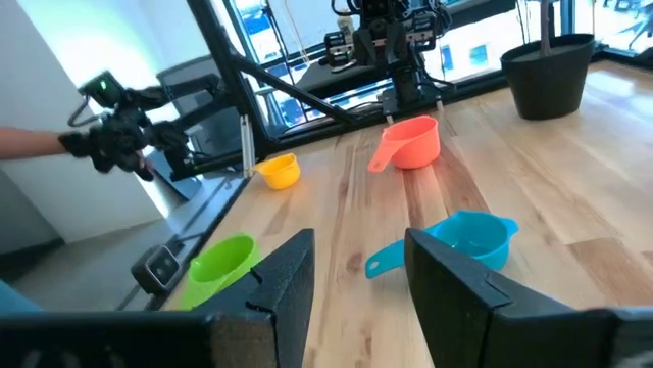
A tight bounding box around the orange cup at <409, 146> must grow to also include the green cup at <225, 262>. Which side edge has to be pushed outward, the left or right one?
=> left
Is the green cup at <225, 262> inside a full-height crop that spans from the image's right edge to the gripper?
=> no
